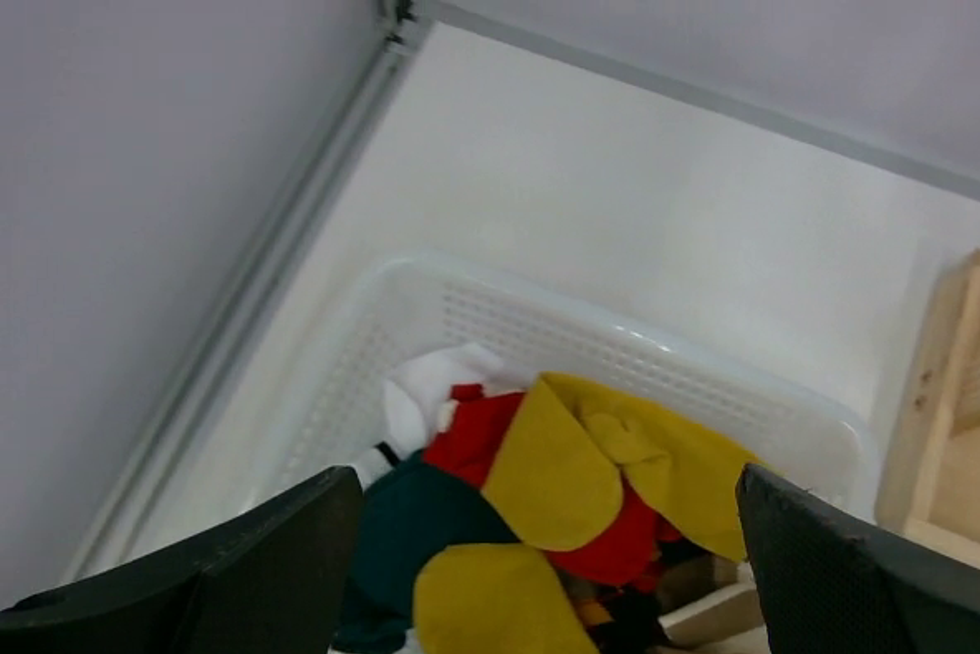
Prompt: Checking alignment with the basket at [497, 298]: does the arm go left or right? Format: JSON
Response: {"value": "left"}

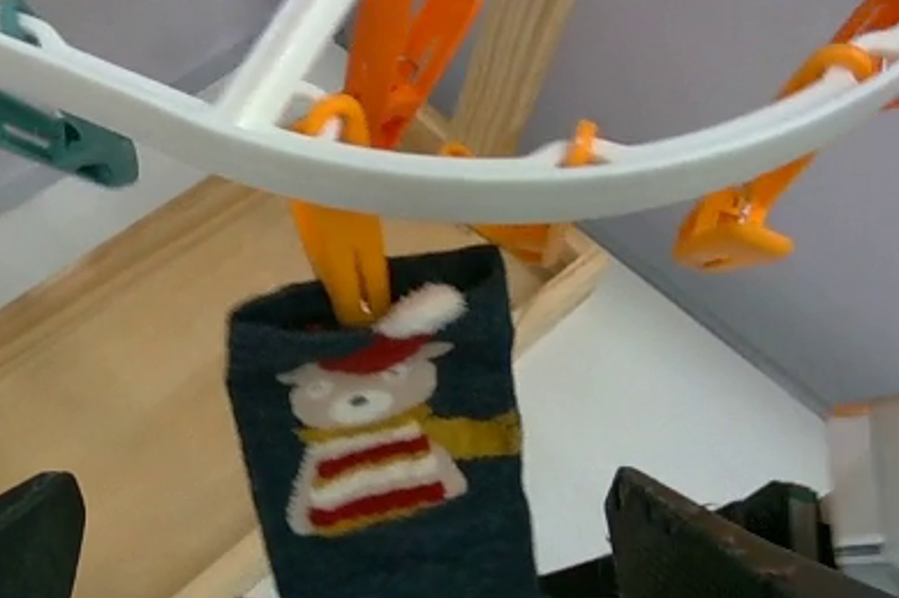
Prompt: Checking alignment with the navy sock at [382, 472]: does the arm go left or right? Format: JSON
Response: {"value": "right"}

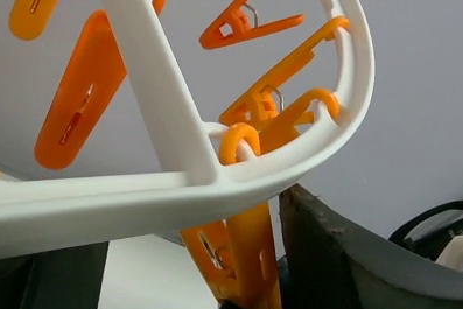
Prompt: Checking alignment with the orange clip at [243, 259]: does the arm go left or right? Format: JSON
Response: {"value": "right"}

